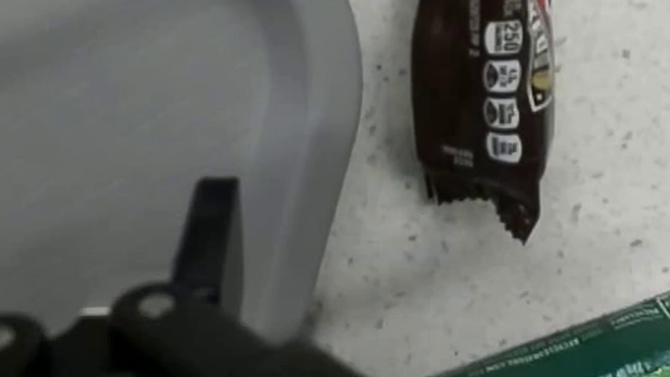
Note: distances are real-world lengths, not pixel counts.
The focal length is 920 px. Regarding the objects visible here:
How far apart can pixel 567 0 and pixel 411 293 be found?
87 millimetres

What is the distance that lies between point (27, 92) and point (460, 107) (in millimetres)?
100

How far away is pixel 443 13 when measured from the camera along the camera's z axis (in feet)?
0.634

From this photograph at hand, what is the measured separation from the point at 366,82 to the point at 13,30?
84 mm

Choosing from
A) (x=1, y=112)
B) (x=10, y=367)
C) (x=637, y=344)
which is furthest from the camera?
(x=637, y=344)

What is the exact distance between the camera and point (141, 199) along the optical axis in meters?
0.226

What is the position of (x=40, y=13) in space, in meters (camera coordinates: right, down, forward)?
(-0.067, -0.040, 0.204)

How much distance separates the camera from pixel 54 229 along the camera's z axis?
227mm

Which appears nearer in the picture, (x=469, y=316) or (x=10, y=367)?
(x=10, y=367)

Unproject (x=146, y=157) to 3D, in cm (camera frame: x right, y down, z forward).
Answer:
(-4.6, -0.8, 22.2)

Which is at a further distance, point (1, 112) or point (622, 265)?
point (622, 265)

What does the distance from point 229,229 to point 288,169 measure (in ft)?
0.250

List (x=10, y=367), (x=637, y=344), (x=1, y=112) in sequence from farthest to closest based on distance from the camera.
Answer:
(x=637, y=344) > (x=1, y=112) > (x=10, y=367)

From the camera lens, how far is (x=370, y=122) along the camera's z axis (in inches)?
8.98

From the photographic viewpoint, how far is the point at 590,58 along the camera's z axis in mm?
228

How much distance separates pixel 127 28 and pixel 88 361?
0.369 ft

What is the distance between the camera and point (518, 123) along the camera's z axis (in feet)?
0.651

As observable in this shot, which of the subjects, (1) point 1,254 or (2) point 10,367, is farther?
(1) point 1,254

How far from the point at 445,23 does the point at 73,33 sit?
0.085 m

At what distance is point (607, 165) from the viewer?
241mm

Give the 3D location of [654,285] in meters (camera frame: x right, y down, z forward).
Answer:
(0.088, 0.026, 0.259)

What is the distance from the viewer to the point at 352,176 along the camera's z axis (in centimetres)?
23.4

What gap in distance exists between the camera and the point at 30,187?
0.221m
